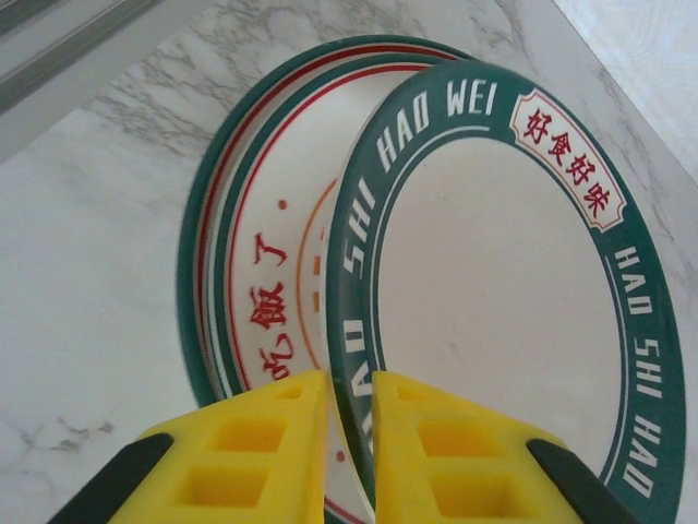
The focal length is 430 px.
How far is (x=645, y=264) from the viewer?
0.186m

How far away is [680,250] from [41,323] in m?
0.357

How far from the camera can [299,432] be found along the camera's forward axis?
0.066 m

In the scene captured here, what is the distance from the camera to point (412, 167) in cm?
13.4

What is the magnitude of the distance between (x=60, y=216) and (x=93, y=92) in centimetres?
4.6

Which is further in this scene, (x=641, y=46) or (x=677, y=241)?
(x=677, y=241)

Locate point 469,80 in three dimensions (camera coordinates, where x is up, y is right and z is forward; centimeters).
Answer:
(6.0, 4.1, 14.3)

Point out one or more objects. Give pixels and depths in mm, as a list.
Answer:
- teal plate [491, 295]: 162 mm

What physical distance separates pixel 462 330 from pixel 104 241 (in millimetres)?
125

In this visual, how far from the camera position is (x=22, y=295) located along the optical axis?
0.128 metres

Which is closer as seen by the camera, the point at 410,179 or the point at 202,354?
the point at 202,354

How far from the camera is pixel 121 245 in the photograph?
0.465 feet

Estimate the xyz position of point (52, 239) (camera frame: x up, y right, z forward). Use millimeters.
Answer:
(6, -93, 133)

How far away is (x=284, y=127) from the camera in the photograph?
0.433 feet

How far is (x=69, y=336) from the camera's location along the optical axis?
131 millimetres

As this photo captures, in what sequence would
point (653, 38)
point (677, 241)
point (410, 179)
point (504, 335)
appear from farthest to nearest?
point (677, 241)
point (653, 38)
point (504, 335)
point (410, 179)

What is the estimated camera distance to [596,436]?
162 mm

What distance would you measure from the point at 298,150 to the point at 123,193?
63 mm
